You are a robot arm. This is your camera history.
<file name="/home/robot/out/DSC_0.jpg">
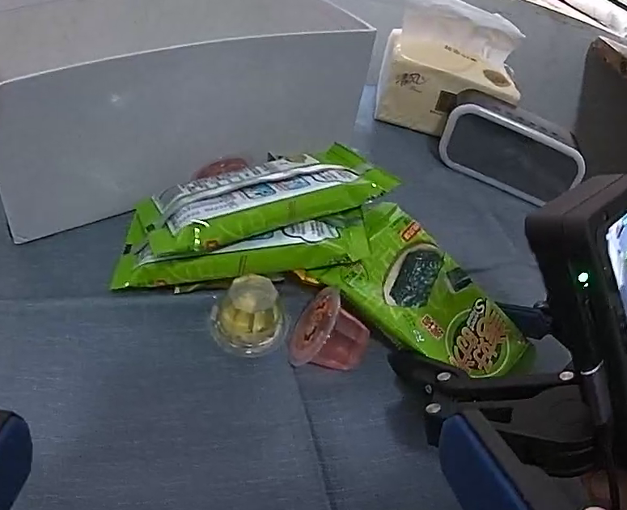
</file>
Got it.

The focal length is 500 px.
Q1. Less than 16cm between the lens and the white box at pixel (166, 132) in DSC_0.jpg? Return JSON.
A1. {"estimate": false}

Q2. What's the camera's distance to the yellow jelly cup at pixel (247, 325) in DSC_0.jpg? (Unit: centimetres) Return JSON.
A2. {"estimate_cm": 26.9}

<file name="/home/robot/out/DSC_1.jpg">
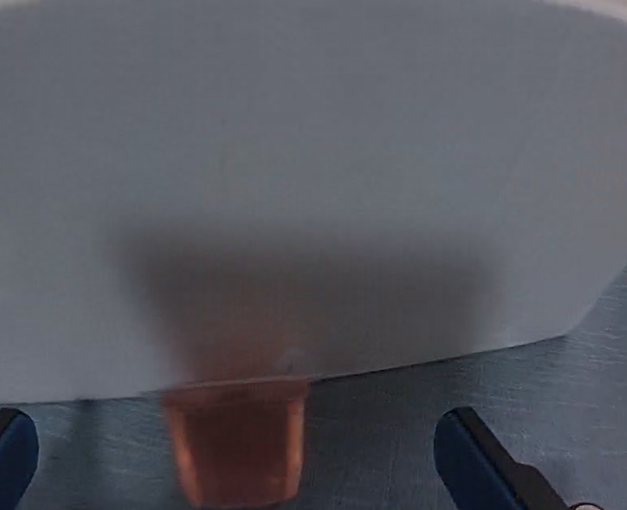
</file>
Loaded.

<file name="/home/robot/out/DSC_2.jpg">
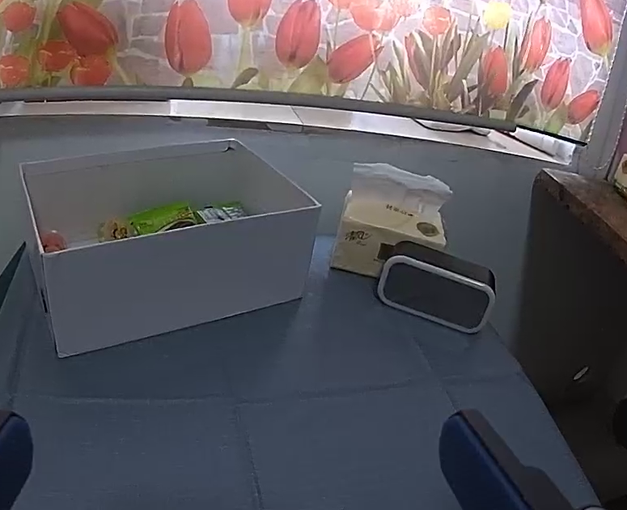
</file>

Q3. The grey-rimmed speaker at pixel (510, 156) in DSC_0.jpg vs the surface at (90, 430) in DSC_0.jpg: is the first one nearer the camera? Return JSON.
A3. {"estimate": false}

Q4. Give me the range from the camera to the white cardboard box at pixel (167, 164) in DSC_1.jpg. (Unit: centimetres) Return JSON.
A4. {"estimate_cm": 7.6}

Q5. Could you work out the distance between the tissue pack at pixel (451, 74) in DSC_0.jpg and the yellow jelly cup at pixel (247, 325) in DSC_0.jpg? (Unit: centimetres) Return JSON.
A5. {"estimate_cm": 32.1}

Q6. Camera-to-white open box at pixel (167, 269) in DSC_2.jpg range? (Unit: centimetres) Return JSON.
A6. {"estimate_cm": 44.4}

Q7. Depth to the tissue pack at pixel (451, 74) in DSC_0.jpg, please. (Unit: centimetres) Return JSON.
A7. {"estimate_cm": 44.3}

